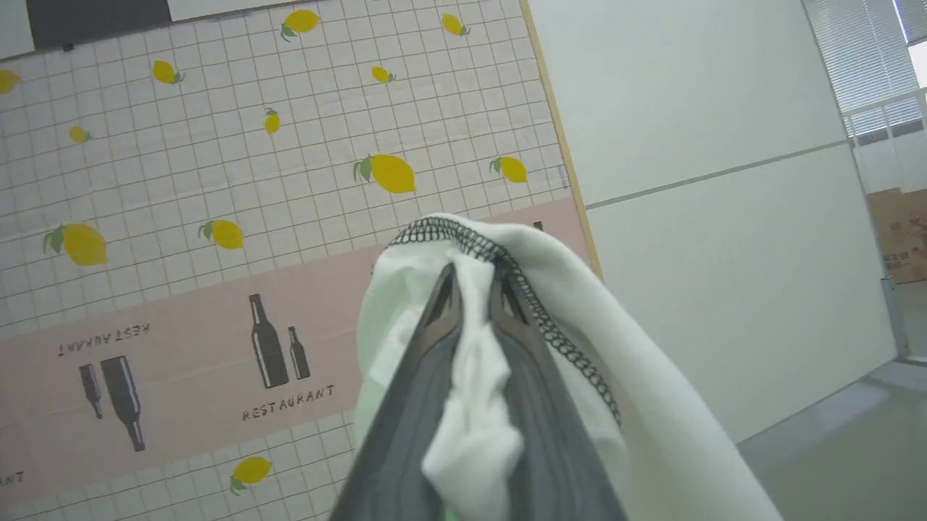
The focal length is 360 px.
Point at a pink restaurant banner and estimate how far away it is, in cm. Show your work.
Position in the image: (143, 386)
Edges: (170, 297), (211, 450)
Apparent size = sqrt((211 - 170)^2 + (450 - 297)^2) = 158 px
Real size: about 31.6 cm
Distance = focal length * real size / apparent size = 360 * 31.6 / 158 = 72.0 cm
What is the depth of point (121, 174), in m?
0.670
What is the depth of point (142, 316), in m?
0.670
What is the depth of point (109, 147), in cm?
65.5
